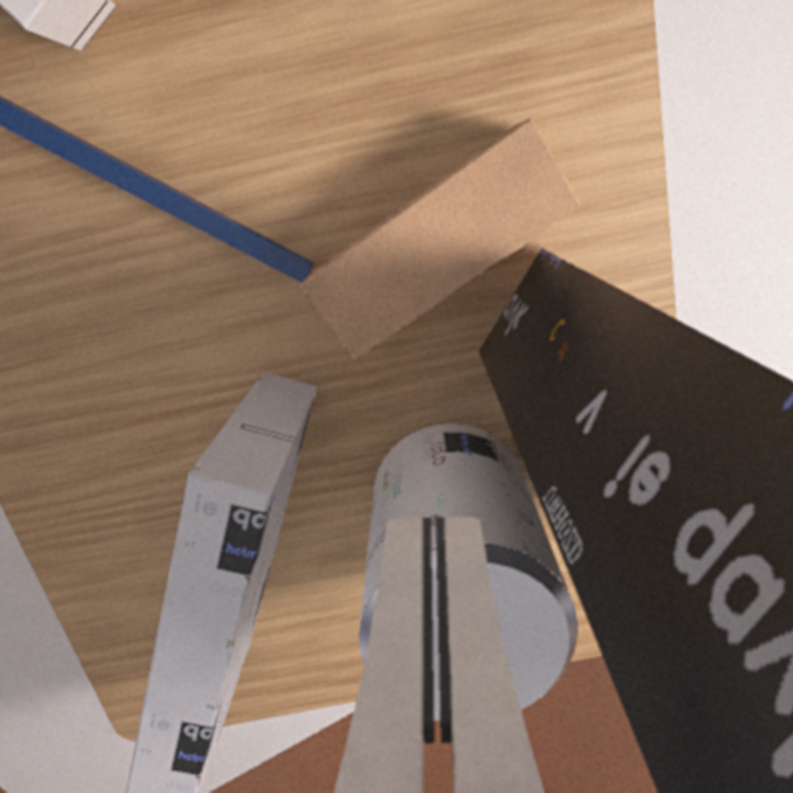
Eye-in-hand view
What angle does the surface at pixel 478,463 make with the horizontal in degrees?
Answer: About 90°.
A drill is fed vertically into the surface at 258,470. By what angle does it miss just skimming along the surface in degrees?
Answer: About 0°.
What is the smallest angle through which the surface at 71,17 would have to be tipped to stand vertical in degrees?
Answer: About 0°.
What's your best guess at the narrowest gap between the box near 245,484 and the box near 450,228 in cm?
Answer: About 3.2 cm.
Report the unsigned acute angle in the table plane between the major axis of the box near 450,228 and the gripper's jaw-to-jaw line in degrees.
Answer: About 33°.
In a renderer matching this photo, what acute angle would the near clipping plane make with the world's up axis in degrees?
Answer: About 70°.
